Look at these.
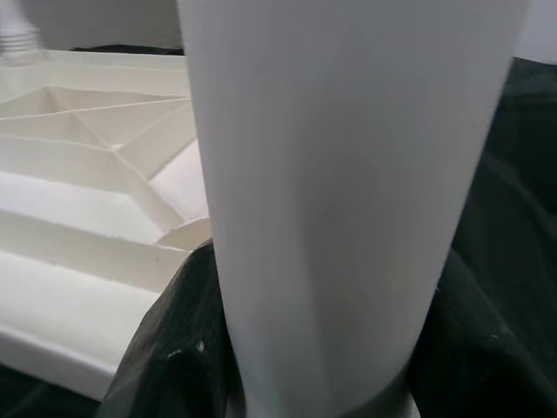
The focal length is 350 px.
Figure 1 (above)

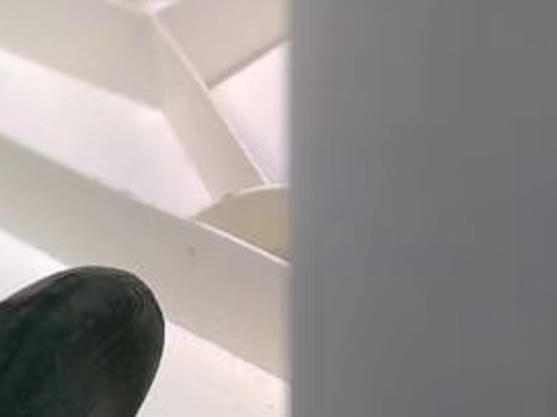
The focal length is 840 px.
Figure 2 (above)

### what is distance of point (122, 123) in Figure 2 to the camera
Around 24.6 cm

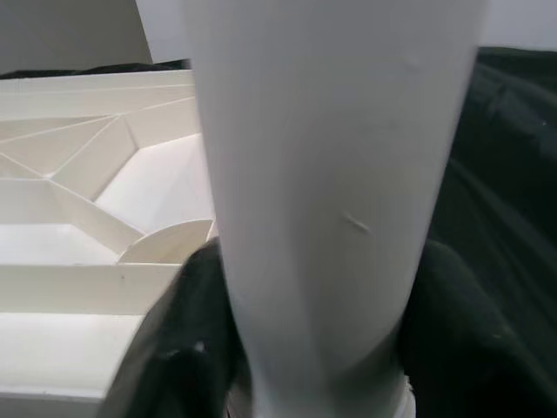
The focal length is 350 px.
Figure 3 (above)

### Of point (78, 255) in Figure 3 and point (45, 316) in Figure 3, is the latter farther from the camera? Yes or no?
No

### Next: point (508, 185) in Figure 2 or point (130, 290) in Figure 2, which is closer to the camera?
Point (508, 185) in Figure 2

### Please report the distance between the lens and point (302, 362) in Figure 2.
Around 6.4 cm

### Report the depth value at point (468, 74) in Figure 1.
Around 4.8 cm

